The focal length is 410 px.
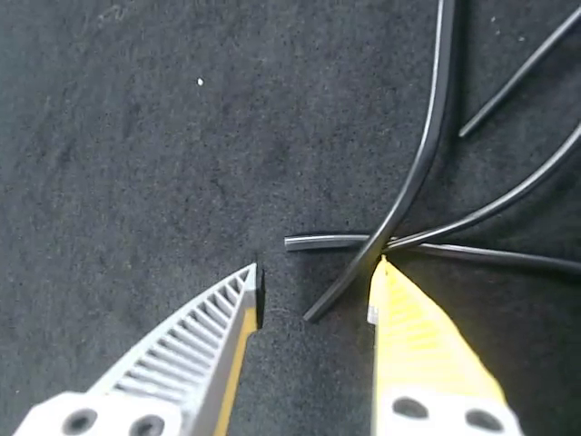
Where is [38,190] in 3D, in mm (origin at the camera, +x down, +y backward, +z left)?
(-12, -182, 111)

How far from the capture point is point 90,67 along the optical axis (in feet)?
0.559

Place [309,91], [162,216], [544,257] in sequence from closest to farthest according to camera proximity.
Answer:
[544,257]
[309,91]
[162,216]

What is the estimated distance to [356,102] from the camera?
132 millimetres

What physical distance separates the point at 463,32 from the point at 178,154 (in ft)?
0.342

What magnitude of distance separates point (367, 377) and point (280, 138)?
0.084 metres

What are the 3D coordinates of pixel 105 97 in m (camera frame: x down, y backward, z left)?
(-0.049, -0.168, 0.075)

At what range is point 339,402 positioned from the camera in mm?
135

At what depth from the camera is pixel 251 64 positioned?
14.5cm

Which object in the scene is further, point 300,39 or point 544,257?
point 300,39

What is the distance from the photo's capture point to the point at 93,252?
0.562ft

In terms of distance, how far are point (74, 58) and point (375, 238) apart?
145mm

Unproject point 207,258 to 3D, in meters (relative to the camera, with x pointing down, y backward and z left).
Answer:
(0.015, -0.153, 0.030)

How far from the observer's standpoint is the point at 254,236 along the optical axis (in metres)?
0.145

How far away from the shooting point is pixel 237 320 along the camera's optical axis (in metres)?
0.104

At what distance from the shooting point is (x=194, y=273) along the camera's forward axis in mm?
155

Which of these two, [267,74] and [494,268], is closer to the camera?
[494,268]

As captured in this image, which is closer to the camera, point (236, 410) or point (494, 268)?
point (494, 268)

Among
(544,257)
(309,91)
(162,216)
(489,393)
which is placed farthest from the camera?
(162,216)

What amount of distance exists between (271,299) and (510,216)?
7.9cm

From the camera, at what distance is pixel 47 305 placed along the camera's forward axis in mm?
181

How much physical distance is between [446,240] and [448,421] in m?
0.061
